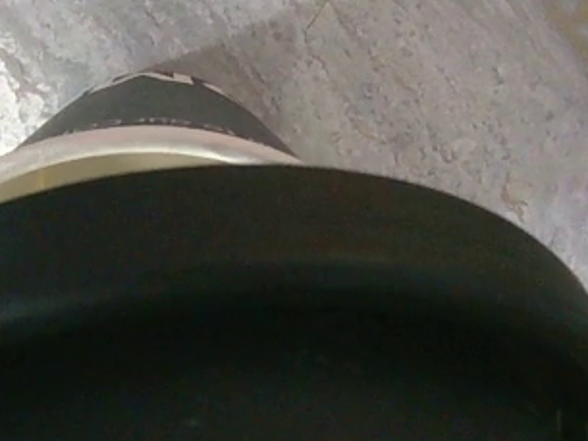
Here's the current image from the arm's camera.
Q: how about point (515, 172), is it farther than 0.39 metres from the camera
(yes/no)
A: No
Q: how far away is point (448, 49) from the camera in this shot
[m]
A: 0.202 metres
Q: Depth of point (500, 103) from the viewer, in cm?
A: 21.0 centimetres
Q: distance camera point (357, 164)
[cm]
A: 21.0 centimetres
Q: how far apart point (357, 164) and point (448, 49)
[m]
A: 0.038 metres
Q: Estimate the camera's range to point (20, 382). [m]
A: 0.055 metres
